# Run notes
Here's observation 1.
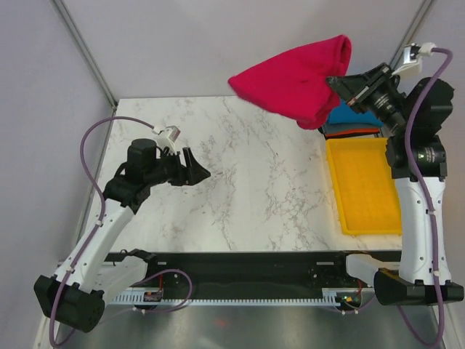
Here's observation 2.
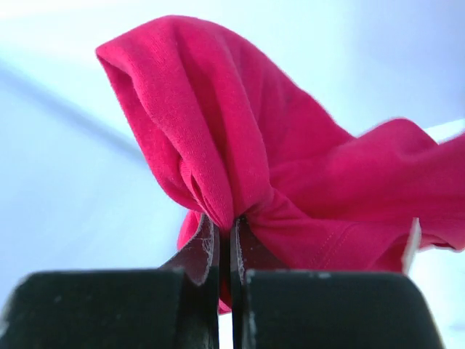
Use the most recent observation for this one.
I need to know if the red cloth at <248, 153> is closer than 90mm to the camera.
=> No
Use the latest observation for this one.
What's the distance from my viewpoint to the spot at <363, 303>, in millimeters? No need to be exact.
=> 32mm
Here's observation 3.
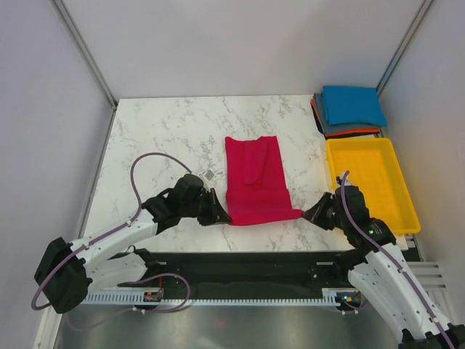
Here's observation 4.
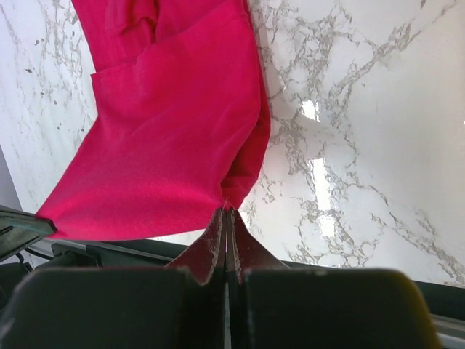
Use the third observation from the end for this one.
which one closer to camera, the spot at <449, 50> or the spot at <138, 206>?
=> The spot at <449, 50>
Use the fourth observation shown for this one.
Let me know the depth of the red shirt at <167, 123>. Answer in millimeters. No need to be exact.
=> 260mm
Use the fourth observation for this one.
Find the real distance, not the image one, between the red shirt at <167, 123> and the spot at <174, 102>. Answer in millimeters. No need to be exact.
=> 21mm
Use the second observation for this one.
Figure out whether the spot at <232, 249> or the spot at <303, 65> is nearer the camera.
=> The spot at <232, 249>
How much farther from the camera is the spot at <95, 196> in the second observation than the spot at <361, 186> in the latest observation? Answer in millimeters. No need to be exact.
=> 721mm
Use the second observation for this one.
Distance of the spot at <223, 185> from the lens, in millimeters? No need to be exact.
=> 117mm
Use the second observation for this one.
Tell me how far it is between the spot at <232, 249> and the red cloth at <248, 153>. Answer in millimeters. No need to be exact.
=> 46mm
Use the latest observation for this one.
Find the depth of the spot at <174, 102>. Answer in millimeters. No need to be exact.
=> 262mm
